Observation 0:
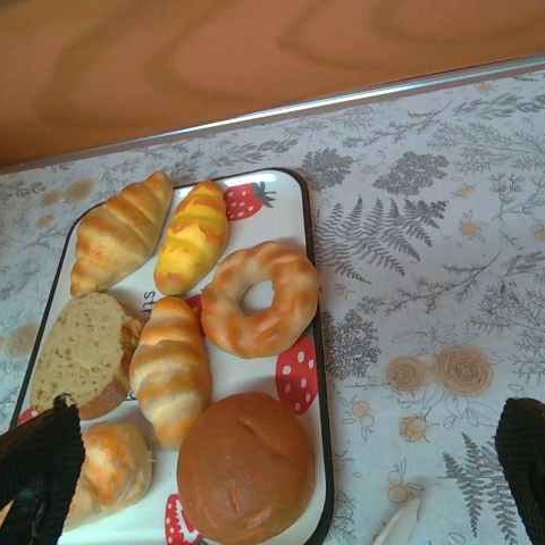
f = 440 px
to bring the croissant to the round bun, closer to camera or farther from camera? Closer.
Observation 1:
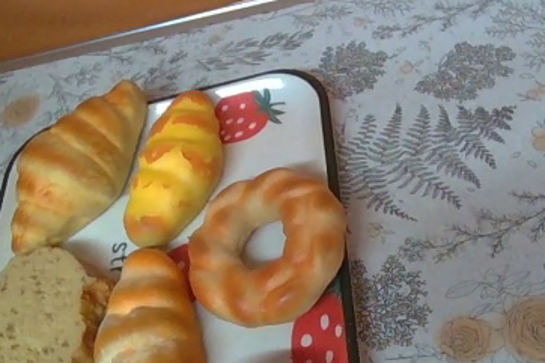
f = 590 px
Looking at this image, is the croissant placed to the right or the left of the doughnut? Left.
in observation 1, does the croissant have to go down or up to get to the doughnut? Down.
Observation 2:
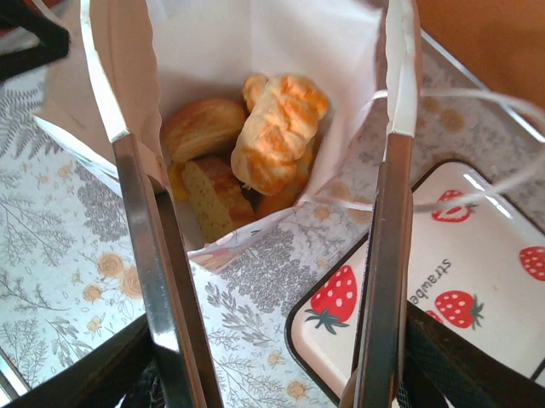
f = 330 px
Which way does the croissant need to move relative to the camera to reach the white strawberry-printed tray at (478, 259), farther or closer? Farther.
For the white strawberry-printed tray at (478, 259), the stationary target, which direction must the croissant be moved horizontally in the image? Right.
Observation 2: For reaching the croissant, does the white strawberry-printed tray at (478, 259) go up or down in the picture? Up.
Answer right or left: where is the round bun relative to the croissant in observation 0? Right.
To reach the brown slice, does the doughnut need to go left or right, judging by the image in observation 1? Left.
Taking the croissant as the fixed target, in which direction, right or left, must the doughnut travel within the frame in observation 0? Left.
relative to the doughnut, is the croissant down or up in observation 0 Up.
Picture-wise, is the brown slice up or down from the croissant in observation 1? Down.
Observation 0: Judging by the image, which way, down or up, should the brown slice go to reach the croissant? Up.
